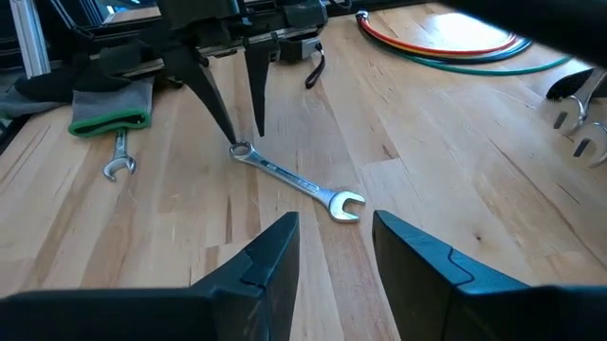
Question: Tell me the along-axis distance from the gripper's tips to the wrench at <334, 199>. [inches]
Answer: 5.1 inches.

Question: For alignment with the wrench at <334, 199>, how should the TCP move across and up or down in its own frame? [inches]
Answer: Right 0.4 inches / down 2.1 inches.

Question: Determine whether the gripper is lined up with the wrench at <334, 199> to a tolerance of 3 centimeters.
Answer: No.

